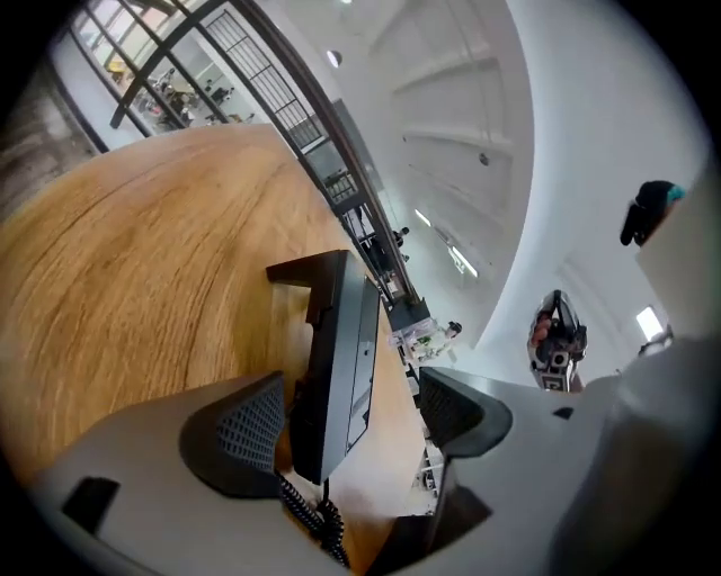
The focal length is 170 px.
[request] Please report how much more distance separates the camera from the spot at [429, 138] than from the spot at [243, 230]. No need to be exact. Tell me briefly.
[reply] The gap is 3.05 m.
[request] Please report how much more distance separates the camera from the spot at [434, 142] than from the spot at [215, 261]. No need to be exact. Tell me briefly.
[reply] The gap is 3.02 m.
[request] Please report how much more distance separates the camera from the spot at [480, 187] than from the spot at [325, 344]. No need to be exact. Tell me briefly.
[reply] The gap is 2.51 m.
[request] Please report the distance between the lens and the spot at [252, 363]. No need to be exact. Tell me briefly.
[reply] The camera is 0.12 m from the spot at [252, 363].
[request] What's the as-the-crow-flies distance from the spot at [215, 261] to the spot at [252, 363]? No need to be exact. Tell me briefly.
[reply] approx 0.09 m
